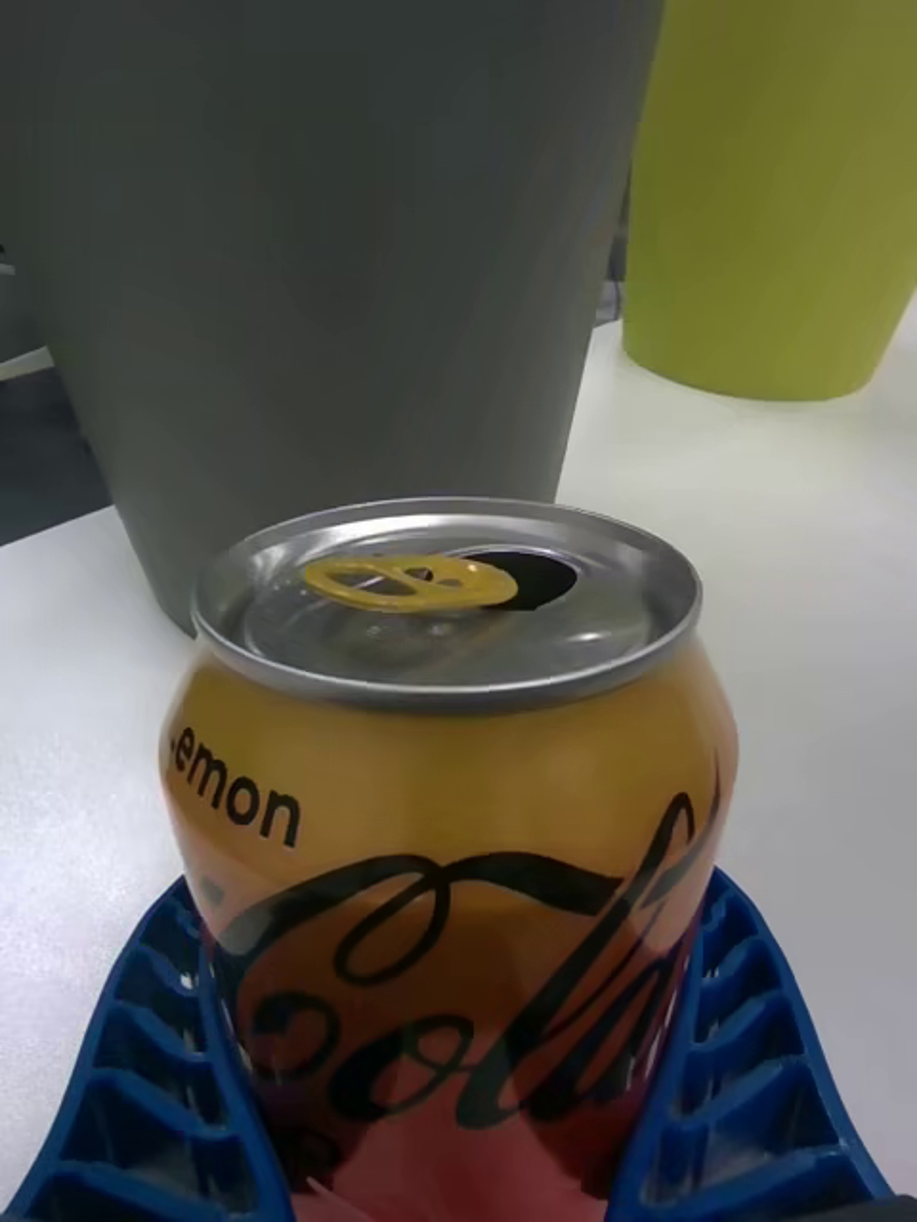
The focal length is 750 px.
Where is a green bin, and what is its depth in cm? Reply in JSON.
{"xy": [776, 210], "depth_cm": 36.4}
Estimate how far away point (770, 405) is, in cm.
43.1
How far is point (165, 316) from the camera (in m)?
0.174
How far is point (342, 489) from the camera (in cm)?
20.7
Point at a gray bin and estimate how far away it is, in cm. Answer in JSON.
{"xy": [323, 287], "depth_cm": 16.8}
